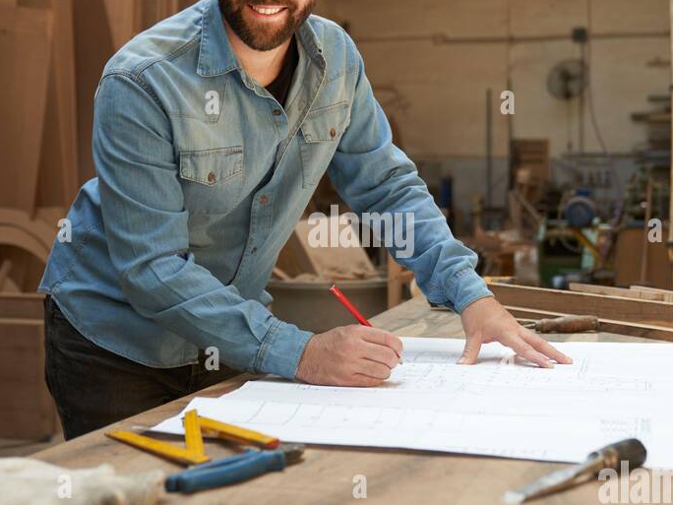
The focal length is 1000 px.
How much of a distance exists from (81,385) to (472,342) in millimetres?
663

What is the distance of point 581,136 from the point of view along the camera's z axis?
17.0 m

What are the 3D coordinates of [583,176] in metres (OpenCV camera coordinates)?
(4.14, -1.27, 16.69)

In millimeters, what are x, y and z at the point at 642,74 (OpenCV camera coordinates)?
(5133, -2979, 16710)

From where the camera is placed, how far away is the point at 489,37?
1735cm

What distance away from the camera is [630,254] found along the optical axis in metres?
7.37

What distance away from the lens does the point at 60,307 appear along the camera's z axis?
1.74 metres

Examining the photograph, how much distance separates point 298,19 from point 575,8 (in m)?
16.4

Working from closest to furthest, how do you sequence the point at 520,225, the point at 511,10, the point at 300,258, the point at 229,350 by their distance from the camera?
1. the point at 229,350
2. the point at 300,258
3. the point at 520,225
4. the point at 511,10

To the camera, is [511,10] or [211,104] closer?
[211,104]

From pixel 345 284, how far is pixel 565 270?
146 inches

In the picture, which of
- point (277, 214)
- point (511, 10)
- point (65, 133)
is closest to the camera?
point (277, 214)

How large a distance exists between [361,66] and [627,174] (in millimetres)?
15572

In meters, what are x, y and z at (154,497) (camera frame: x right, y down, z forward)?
(-0.16, 0.22, 0.90)

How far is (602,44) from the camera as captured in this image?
16.8 metres

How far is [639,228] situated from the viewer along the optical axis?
23.9ft

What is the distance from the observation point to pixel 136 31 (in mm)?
6411

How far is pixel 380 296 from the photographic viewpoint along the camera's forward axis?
4.92 meters

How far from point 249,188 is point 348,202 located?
37 cm

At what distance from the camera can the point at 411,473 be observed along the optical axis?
100 cm

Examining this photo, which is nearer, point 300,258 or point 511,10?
point 300,258

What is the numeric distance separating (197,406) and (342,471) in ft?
1.07

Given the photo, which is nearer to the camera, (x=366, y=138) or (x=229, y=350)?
(x=229, y=350)
